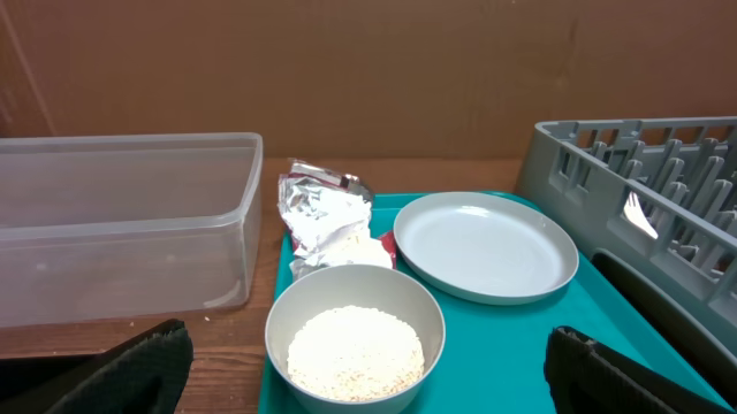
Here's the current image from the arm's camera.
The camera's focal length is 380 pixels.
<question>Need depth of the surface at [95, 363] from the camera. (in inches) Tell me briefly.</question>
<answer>The camera is separated from the surface at [95, 363] by 2.7 inches.</answer>
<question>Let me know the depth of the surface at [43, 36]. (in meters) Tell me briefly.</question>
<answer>From the viewpoint of this photo, the surface at [43, 36] is 0.528 meters away.</answer>
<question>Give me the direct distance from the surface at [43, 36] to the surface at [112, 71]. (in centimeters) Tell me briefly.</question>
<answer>Between the surface at [43, 36] and the surface at [112, 71], the distance is 9.4 centimeters.</answer>
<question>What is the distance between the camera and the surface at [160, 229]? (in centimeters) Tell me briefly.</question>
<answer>Along the camera's viewing axis, the surface at [160, 229] is 25.6 centimeters out.</answer>
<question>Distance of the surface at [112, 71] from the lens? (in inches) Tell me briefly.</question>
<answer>From the lens, the surface at [112, 71] is about 21.8 inches away.</answer>
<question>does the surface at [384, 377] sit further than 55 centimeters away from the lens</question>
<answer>No</answer>
